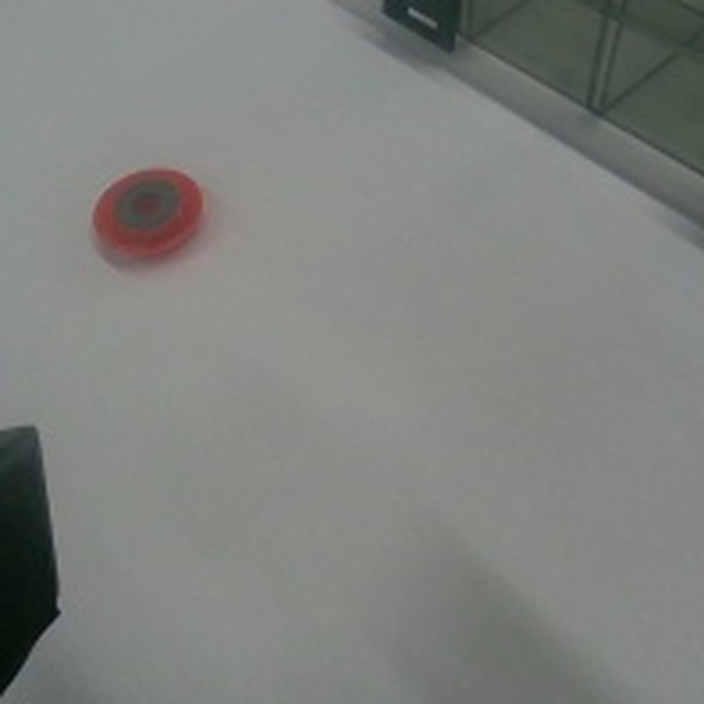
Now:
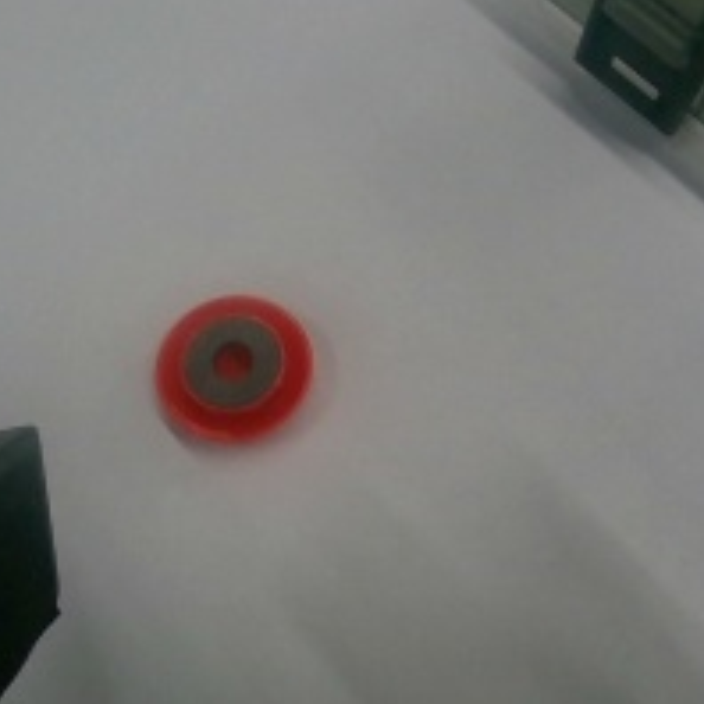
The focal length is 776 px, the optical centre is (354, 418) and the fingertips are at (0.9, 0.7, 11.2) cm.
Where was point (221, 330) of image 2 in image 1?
[138, 187]
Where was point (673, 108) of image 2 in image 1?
[446, 33]
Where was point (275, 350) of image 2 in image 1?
[176, 194]
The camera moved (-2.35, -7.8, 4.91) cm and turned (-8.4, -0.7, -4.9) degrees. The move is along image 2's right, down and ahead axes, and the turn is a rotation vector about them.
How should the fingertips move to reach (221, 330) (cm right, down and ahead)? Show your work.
In image 1: (138, 187)
Lens distortion: small
Without the rotation = (138, 187) rotated by (8.4, 0.7, 4.9) degrees = (162, 39)
Shift in y = 39 − 330 = -291 px
Pixels from centre = 39 − 418 = -379 px
Depth = (focal length × move down − pixels from centre × move ahead) / shift = (776 × (-7.8) − (-379) × 4.91) / (-291) = (-6052.8 − (-1860.89)) / (-291) = -4191.91 / (-291) = 14.4 cm
Right of the camera = (x − centre x) × depth / focal length = (221 − 354) × 14.4 / 776 = -2.5 cm
Down from the camera = (y − centre y) × depth / focal length = (330 − 418) × 14.4 / 776 = -1.6 cm
Offset = (right, down, depth) − fingertips = (-2.5, -1.6, 14.4) − (0.9, 0.7, 11.2) = (-3.4, -2.3, 3.2) cm
Between the fingers? no
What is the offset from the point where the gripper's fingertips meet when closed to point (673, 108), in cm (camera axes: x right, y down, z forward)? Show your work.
In image 1: (446, 33)
Lens distortion: small
Without the rotation = (446, 33) rotated by (8.4, 0.7, 4.9) degrees = (505, -111)
Shift in y = -111 − 108 = -219 px
Pixels from centre = -111 − 418 = -529 px
Depth = (focal length × move down − pixels from centre × move ahead) / shift = (776 × (-7.8) − (-529) × 4.91) / (-219) = (-6052.8 − (-2597.39)) / (-219) = -3455.41 / (-219) = 15.8 cm
Right of the camera = (x − centre x) × depth / focal length = (673 − 354) × 15.8 / 776 = 6.5 cm
Down from the camera = (y − centre y) × depth / focal length = (108 − 418) × 15.8 / 776 = -6.3 cm
Offset = (right, down, depth) − fingertips = (6.5, -6.3, 15.8) − (0.9, 0.7, 11.2) = (5.6, -7.0, 4.6) cm
Between the fingers? no
